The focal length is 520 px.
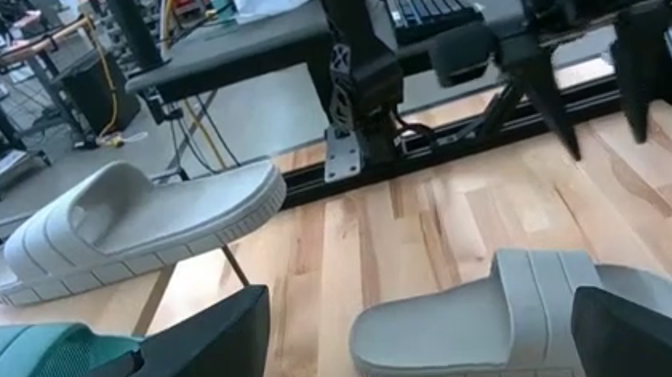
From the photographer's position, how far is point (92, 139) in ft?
12.567

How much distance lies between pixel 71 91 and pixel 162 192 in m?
3.801

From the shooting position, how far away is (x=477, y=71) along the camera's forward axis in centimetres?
32.5

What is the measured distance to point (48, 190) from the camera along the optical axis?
3.499m

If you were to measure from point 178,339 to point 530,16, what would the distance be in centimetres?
30.8

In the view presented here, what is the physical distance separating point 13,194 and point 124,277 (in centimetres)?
383.8

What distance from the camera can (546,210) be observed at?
52.6cm

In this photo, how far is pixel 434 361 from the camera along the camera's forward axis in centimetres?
38.1

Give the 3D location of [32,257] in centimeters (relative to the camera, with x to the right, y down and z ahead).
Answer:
(-21.7, 5.1, 38.5)

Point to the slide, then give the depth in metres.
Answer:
(516, 317), 0.348 metres

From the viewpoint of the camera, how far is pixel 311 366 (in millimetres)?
457

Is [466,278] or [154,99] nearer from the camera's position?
[466,278]

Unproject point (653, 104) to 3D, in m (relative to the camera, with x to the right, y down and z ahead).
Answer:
(0.399, -0.106, 0.625)

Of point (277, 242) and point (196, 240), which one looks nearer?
point (196, 240)

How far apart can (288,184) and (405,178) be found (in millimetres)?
169

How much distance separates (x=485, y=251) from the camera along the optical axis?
0.506 metres

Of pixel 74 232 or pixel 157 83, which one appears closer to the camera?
pixel 74 232

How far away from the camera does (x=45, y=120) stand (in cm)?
415.5
